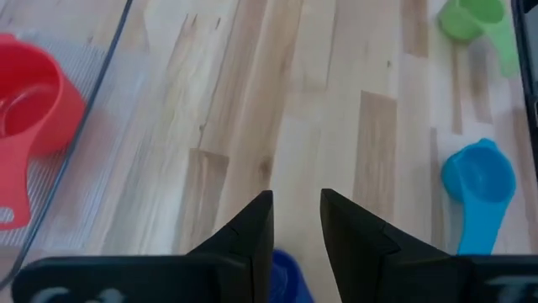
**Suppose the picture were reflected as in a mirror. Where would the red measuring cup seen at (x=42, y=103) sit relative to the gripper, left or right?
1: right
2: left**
1: right

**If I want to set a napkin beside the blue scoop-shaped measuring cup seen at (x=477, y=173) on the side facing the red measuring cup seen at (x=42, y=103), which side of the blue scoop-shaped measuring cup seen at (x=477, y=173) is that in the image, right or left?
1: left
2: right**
1: left

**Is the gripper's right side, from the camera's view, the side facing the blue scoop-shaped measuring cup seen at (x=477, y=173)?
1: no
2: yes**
2: yes

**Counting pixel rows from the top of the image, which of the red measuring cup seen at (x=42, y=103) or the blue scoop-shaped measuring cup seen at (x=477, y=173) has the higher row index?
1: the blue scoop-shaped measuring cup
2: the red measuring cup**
1: the blue scoop-shaped measuring cup

